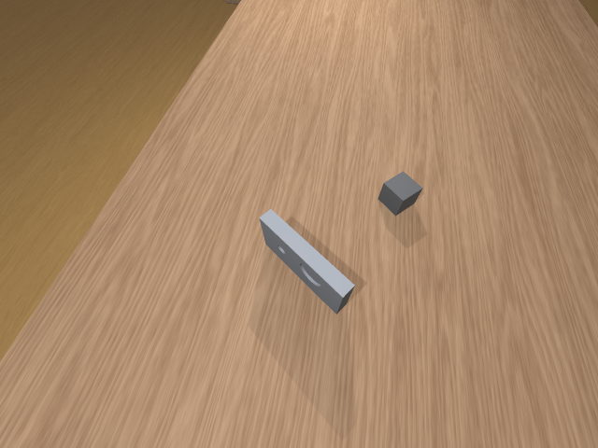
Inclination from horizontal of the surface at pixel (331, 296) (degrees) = 90 deg
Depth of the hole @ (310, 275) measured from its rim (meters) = 0.004 metres
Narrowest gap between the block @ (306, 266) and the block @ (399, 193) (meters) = 0.171 metres
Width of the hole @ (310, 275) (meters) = 0.040 metres
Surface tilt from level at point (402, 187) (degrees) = 0 deg
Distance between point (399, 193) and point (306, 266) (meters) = 0.197 metres
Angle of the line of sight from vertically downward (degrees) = 31 deg
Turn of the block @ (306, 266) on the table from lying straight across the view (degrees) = 46 deg
